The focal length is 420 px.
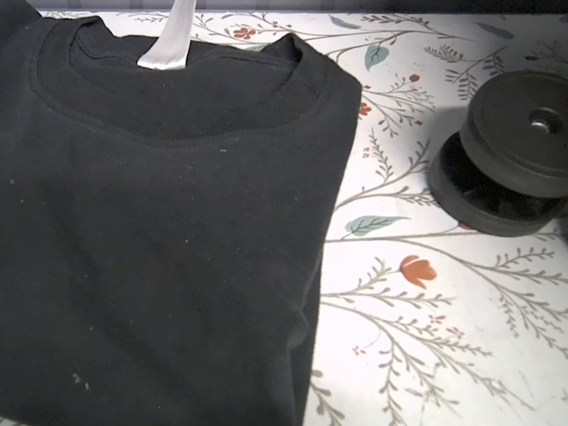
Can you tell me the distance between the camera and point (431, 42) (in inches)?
13.44

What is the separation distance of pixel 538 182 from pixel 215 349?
14.3 cm

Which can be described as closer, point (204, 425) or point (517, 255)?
point (204, 425)

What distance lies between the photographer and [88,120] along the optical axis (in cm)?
20.1

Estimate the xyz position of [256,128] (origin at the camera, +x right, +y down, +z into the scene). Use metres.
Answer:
(-0.016, -0.039, 0.220)

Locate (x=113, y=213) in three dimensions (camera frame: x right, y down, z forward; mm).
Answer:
(-73, 0, 168)

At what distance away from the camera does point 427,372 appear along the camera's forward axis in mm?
168

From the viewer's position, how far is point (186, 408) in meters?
0.127

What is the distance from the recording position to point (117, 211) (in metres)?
0.168

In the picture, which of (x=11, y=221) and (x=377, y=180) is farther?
(x=377, y=180)

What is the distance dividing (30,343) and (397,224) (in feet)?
0.560

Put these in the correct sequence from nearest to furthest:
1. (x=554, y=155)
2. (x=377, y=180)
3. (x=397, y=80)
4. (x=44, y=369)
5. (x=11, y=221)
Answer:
1. (x=44, y=369)
2. (x=11, y=221)
3. (x=554, y=155)
4. (x=377, y=180)
5. (x=397, y=80)

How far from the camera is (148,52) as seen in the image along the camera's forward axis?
0.239 m

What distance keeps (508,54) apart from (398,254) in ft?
0.668

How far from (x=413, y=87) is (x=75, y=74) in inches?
8.29

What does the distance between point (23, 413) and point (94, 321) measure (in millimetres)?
36

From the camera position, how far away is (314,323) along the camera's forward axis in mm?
171

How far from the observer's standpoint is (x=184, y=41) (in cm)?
23.9

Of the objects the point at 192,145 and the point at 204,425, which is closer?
the point at 204,425

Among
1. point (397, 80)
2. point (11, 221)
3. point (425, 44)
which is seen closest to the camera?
point (11, 221)

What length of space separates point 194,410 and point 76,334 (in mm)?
48

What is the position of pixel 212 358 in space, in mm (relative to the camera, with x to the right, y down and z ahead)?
(-24, 46, 136)

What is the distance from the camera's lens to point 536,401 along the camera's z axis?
0.554ft
